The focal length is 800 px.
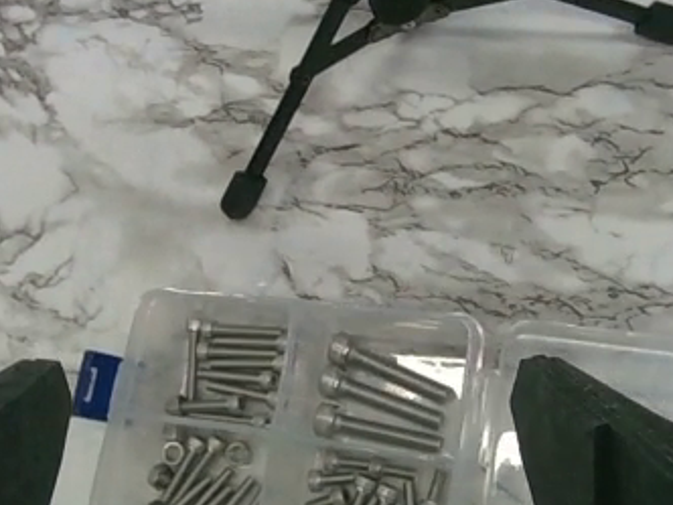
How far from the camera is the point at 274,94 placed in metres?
0.367

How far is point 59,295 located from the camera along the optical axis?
36.8cm

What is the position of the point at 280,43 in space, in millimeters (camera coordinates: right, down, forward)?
(-26, -97, 375)

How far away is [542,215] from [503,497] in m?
0.107

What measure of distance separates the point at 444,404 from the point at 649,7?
0.171 m

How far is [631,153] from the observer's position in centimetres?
30.8

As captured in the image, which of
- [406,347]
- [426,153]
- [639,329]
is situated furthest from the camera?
[426,153]

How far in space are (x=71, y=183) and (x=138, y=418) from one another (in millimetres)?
134

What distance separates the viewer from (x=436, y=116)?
0.338m

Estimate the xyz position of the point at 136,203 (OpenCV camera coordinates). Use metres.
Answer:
(-0.093, -0.023, 0.371)

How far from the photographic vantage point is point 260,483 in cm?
30.5

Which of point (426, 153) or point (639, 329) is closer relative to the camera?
point (639, 329)

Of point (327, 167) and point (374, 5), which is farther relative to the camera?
point (327, 167)

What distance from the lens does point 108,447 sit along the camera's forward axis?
31.1 centimetres

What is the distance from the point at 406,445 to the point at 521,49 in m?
0.170

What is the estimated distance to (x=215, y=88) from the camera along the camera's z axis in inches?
14.88

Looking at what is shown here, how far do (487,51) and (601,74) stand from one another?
0.048 meters

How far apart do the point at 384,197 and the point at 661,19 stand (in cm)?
12.6

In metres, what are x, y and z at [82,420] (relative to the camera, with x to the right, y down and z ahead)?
(-0.111, 0.074, 0.344)

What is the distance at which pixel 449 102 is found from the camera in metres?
0.338

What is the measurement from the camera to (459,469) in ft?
0.938

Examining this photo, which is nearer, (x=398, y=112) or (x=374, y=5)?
(x=374, y=5)

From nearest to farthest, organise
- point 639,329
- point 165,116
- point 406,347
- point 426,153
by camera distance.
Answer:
point 639,329, point 406,347, point 426,153, point 165,116
